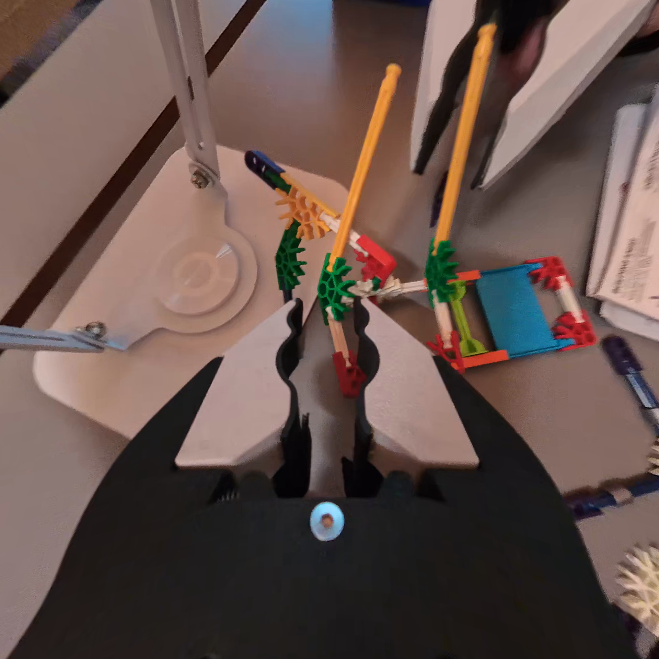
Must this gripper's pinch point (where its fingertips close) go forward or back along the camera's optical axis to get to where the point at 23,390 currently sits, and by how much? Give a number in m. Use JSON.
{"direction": "forward", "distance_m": 0.041}

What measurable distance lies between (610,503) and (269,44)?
1.451 ft

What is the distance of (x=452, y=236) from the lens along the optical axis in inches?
8.04

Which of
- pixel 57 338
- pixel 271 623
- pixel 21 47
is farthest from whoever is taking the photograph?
pixel 57 338

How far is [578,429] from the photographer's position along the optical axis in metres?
0.166

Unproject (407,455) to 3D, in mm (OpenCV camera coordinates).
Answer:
(18, 29, 64)

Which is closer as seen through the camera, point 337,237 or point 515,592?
point 515,592

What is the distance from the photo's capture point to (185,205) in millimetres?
220

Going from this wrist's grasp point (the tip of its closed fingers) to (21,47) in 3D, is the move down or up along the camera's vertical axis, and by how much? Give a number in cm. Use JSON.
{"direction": "up", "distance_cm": 4.5}

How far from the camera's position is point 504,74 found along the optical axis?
0.238 meters

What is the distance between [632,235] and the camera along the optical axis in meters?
0.174

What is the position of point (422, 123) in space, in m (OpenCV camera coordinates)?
(0.040, -0.090, 0.121)

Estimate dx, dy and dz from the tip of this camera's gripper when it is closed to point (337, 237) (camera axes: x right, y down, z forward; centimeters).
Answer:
(0.4, -3.0, -1.5)

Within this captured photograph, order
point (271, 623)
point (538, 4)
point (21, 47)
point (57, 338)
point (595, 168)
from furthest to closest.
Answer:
point (595, 168) → point (57, 338) → point (538, 4) → point (21, 47) → point (271, 623)

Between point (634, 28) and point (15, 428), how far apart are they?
0.363 meters

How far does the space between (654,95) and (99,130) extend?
45.2cm

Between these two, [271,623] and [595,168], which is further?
[595,168]

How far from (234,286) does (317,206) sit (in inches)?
3.45

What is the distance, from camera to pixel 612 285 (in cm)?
16.7

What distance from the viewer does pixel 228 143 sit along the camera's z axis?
0.241m

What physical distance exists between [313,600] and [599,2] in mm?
173

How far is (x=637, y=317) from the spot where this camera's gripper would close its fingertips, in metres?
0.199

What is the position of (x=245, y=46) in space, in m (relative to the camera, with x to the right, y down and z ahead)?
(-0.082, -0.277, 0.271)

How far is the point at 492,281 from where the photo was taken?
18.4 cm

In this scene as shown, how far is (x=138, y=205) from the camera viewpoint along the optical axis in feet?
0.735

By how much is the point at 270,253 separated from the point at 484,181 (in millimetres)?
142

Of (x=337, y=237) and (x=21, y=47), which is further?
(x=337, y=237)
